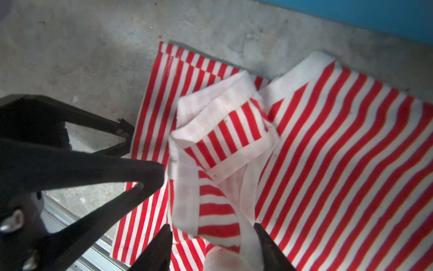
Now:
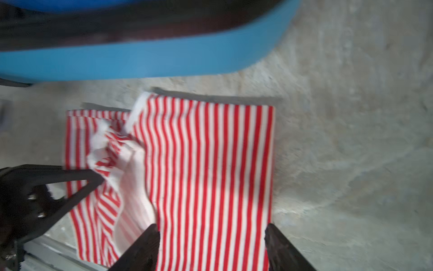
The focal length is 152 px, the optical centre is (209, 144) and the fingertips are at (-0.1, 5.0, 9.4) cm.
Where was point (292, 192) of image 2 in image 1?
out of view
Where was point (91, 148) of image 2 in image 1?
[176, 112]
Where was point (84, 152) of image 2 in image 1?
[163, 113]
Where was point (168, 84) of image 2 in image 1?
[342, 50]
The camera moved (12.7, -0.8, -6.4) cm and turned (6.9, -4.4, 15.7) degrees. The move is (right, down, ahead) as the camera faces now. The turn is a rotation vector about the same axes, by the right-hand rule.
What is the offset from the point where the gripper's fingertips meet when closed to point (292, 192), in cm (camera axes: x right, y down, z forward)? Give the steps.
Same point in image 1: out of view, so can't triangulate
Depth by eye ~ 14.4 cm
Right of the camera ~ 7.9 cm
Down from the camera ~ 4.2 cm
Offset = (right, down, depth) - fingertips = (7.9, 4.2, 14.4) - (-0.1, 5.0, 9.4) = (8.0, -0.8, 5.0) cm
Between the fingers? no
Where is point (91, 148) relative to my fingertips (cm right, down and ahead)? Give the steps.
Same point in image 1: (176, 112)
Lens distortion: small
With the camera's turn undone = (176, 112) rotated by (-6.9, 4.4, -15.7) degrees = (184, 139)
Disparity in x = 184 - 91 = 93 px
Pixels from centre = 184 - 209 = -25 px
Depth = (focal length * move right - pixels from centre * move ahead) / disparity = (152 * 12.7 - (-25) * (-6.4)) / 93 = (1930.4 - 160) / 93 = 1770.4 / 93 = 19.0 cm
Right of the camera = (x - centre x) * depth / focal length = (91 - 209) * 19.0 / 152 = -14.8 cm
Down from the camera = (y - centre y) * depth / focal length = (148 - 144) * 19.0 / 152 = 0.5 cm
Offset = (right, down, depth) - fingertips = (-14.8, 0.5, 19.0) - (-0.1, 5.0, 9.4) = (-14.7, -4.5, 9.6) cm
Between the fingers? no
